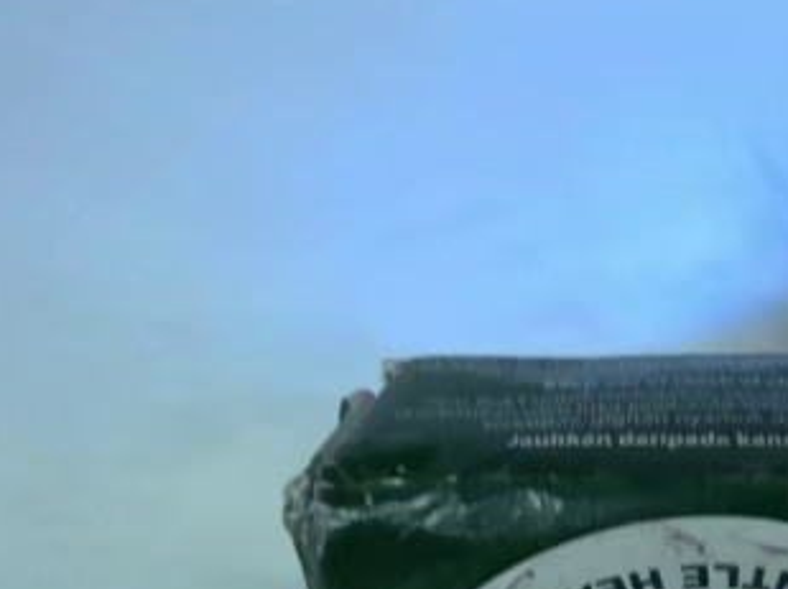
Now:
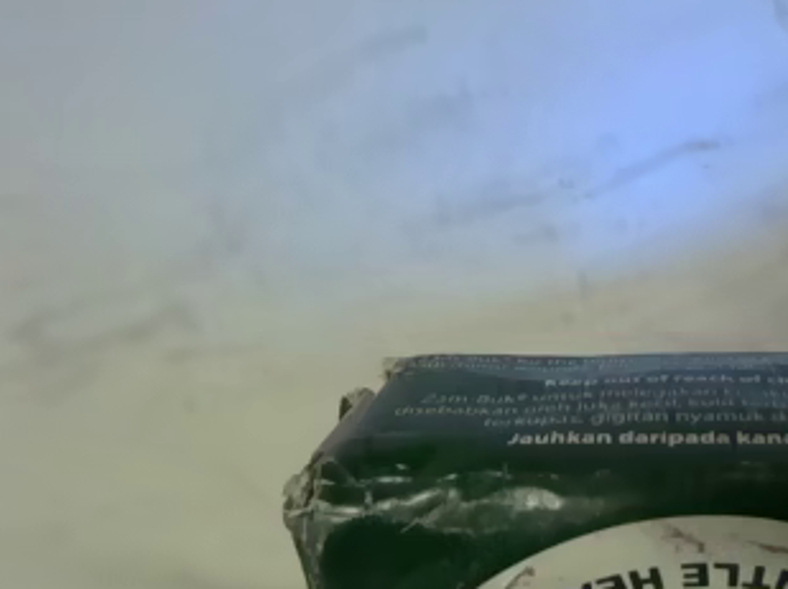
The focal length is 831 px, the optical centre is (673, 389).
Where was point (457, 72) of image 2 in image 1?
[540, 231]
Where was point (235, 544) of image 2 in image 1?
hidden
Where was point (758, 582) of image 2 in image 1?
moved
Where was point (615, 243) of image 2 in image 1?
[660, 335]
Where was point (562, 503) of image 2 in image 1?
moved
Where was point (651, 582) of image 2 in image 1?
moved
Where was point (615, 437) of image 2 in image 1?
on the gripper
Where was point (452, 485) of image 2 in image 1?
on the gripper
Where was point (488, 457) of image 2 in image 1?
on the gripper
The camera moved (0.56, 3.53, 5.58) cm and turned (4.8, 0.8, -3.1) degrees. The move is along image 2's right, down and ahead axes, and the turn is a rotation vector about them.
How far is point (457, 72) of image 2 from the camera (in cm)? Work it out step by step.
Same point in image 1: (540, 231)
Lens distortion: small
Corrected for the turn = (540, 231) rotated by (-4.8, -0.8, 3.1) degrees = (537, 295)
Disparity in y = 295 - 72 = 223 px
Pixels from centre = 295 - 389 = -94 px
Depth = (focal length · move down - pixels from centre · move ahead) / disparity = (831 · 3.53 - (-94) · 5.58) / 223 = (2933.43 - (-524.52)) / 223 = 3457.95 / 223 = 15.5 cm
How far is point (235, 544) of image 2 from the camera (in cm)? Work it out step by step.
Same point in image 1: hidden, so can't triangulate
Depth ≈ 25.9 cm
